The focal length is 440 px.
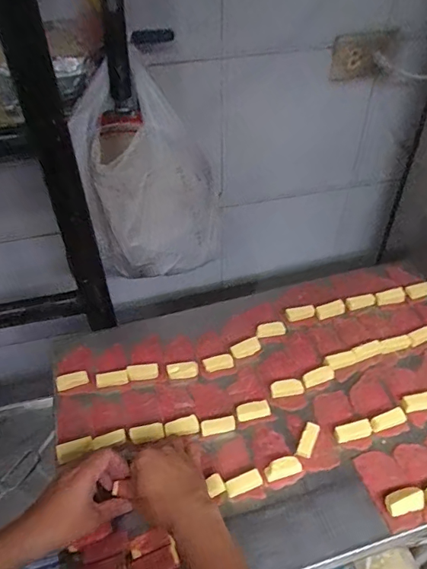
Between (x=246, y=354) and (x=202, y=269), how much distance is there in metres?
0.404

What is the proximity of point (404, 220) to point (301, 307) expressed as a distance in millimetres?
331

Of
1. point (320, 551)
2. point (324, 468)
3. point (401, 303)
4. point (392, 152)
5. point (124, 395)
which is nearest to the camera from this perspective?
point (320, 551)

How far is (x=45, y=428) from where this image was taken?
84.2 cm

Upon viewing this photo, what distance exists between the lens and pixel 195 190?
2.486ft

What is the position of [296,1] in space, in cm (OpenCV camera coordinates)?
(15.5, -53.1, 83.3)

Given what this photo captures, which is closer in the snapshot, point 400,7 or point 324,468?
point 324,468

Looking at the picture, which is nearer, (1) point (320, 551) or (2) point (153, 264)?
(1) point (320, 551)

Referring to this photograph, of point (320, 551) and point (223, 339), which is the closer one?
point (320, 551)

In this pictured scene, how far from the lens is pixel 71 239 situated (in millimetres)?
694

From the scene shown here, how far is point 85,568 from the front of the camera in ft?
1.641

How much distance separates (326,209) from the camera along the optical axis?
3.590ft

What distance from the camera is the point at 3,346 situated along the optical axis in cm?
111.5

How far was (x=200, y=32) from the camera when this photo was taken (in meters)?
0.709

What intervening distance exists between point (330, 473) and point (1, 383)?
2.994 feet

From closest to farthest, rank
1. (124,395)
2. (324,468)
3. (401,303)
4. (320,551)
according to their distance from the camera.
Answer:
(320,551) → (324,468) → (124,395) → (401,303)

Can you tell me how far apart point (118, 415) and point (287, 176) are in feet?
2.124

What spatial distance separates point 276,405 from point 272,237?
1.789 ft

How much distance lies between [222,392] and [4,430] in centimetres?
46.3

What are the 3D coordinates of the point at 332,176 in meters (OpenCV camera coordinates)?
(0.280, -0.254, 1.041)

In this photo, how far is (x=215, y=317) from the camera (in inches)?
31.39

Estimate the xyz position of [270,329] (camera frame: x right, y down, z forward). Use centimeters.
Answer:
(9.6, 7.5, 75.1)

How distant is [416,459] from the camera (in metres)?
0.595
